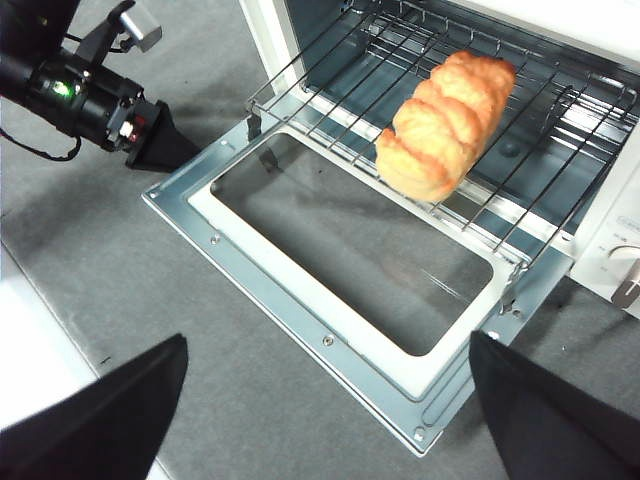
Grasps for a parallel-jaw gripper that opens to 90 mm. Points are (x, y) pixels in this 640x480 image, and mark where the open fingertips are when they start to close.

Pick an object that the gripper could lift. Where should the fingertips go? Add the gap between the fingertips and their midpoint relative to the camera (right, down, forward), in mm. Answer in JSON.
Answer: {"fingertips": [[390, 109], [505, 154]], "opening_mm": 82, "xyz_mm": [77, -70, 296]}

